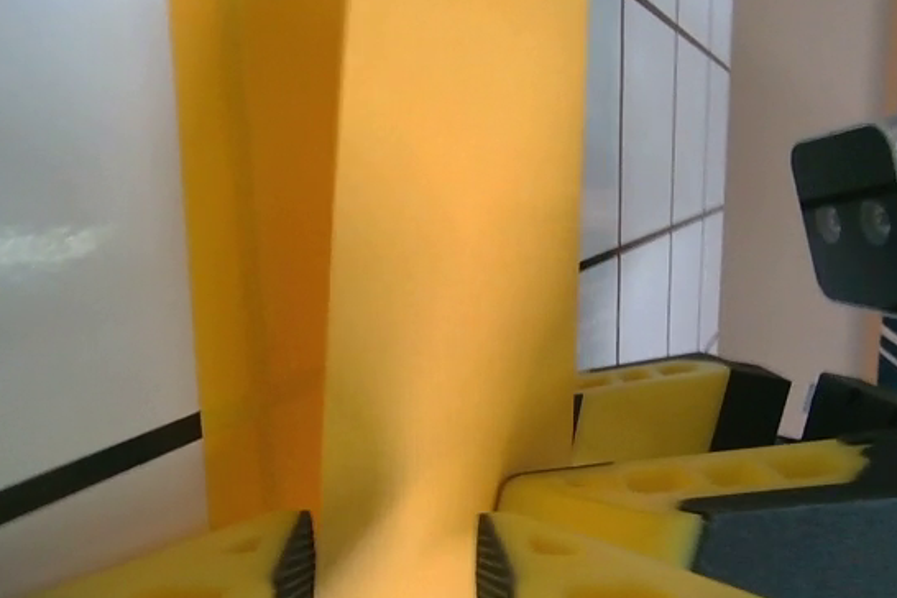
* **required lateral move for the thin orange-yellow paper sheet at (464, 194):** Right
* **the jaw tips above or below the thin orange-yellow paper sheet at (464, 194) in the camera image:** Below
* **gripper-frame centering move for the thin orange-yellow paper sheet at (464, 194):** 1.1 cm to the right, 4.0 cm up
